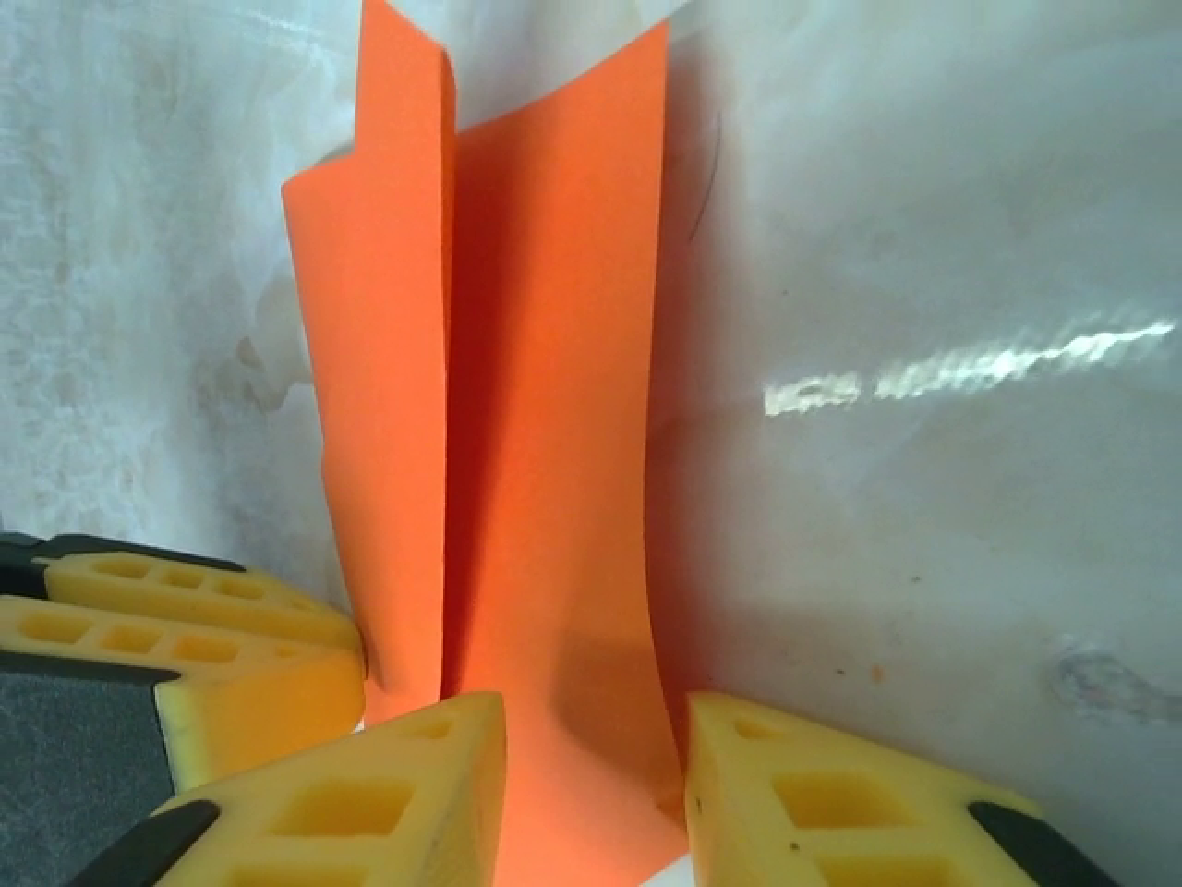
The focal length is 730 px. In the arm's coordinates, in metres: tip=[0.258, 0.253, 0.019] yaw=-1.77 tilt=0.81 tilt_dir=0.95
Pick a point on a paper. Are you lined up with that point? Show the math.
Paper: pixel (536, 407)
Where the gripper would land if lowered vertically: (620, 712)
Gap right in the image ~ -0.014 m
Gap up in the image ~ 0.040 m
Image right, in the arm's axes = (cos(yaw), sin(yaw)) = (cos(-1.77), sin(-1.77)) = (-0.198, -0.980)
Image up, in the arm's axes = (-sin(yaw), cos(yaw)) = (0.980, -0.198)
Move = gap right * image right + gap up * image up = -0.014 * (-0.198, -0.980) + 0.040 * (0.980, -0.198) = (0.042, 0.006) m
New position = tip + move = (0.258, 0.253) + (0.042, 0.006) = (0.300, 0.259) m
Length of the move = sqrt(0.042**2 + 0.006**2) = 0.042 m
Lined up (within 0.02 m)? 0.042 >= 0.02, so no
